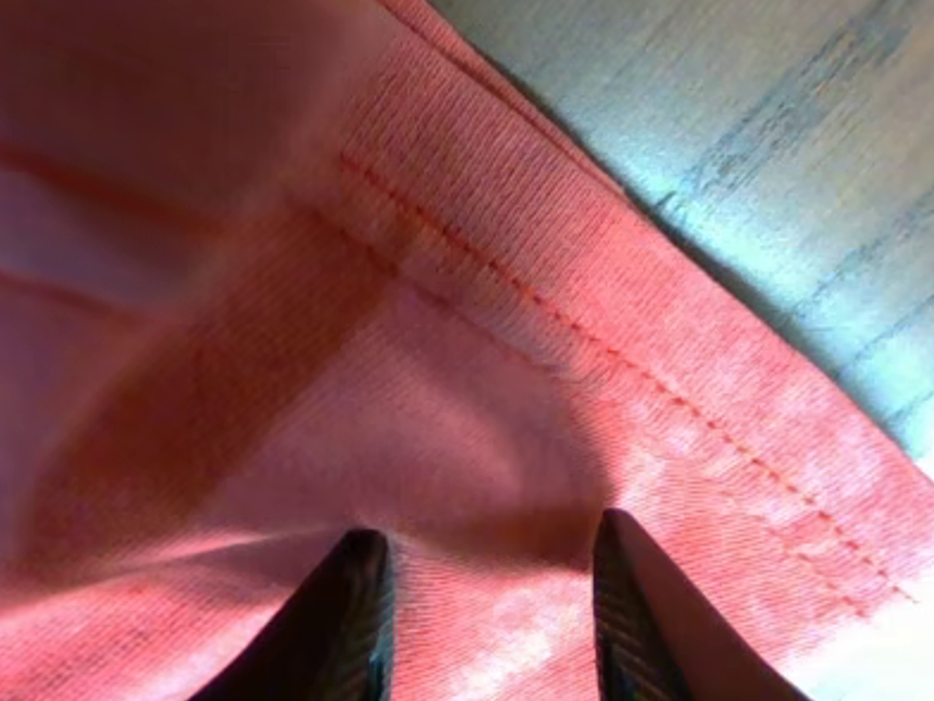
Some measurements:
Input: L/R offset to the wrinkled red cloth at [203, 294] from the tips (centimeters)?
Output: left 2.7
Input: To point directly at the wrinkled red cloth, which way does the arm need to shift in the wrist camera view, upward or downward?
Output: up
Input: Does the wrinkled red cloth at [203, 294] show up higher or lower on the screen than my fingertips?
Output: higher
